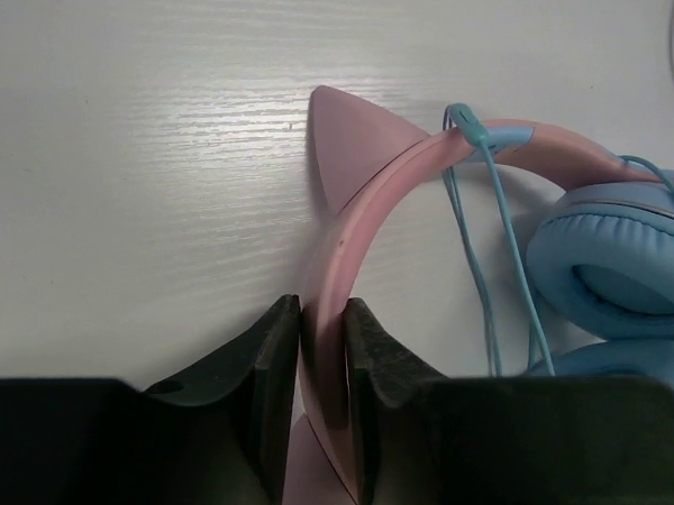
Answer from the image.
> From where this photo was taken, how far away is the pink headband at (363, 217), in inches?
5.6
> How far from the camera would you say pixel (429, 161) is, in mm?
155
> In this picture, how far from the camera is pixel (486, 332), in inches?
7.9
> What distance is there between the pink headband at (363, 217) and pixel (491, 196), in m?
0.088
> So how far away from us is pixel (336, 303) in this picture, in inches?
5.3
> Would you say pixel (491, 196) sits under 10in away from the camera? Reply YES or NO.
YES.
